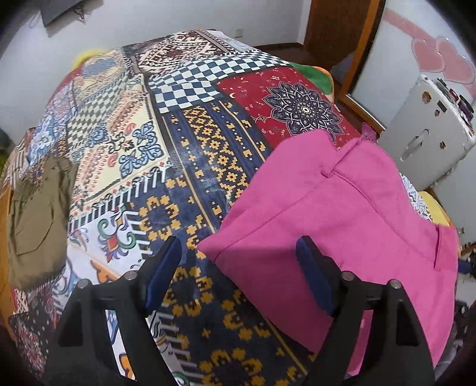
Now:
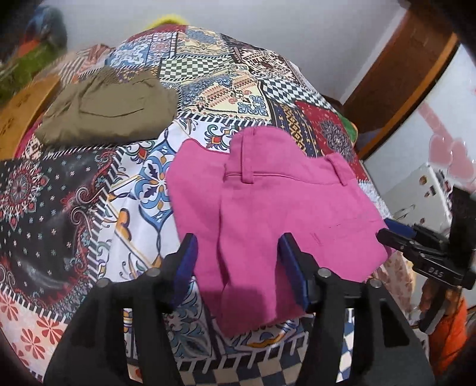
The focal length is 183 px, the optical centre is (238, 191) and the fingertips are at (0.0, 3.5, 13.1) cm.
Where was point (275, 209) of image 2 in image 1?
out of view
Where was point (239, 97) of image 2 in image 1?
[119, 147]
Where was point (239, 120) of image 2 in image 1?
[126, 192]
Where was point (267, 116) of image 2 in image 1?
[161, 156]
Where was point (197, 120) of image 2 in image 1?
[85, 224]
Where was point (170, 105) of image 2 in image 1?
[63, 213]
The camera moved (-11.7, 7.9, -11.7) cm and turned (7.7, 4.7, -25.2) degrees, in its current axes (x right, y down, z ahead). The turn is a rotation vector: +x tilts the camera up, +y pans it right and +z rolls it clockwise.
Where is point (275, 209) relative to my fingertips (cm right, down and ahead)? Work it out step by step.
Same point in image 1: out of view, so can't triangulate
Depth by eye ≈ 14.1 cm
Right of the camera = (x - centre x) · depth / focal length = (275 - 238) · 14.1 / 183 = 2.9 cm
Down from the camera = (y - centre y) · depth / focal length = (209 - 191) · 14.1 / 183 = 1.4 cm
Offset = (right, down, depth) - fingertips = (2.9, 1.4, 14.1) - (0.0, 3.5, 13.1) = (2.9, -2.1, 1.0) cm
If I closed now, would that point be between the fingertips? no
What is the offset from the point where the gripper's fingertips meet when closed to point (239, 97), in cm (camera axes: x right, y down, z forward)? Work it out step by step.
Same point in image 1: (119, 147)
Lens distortion: too large to triangulate
Depth by eye ≈ 28.1 cm
Right of the camera ≈ 0.0 cm
Down from the camera ≈ -15.9 cm
Offset = (right, down, depth) - fingertips = (0.0, -15.9, 28.1) - (0.0, 3.5, 13.1) = (0.0, -19.4, 15.0) cm
If I closed now, would that point be between the fingertips? no
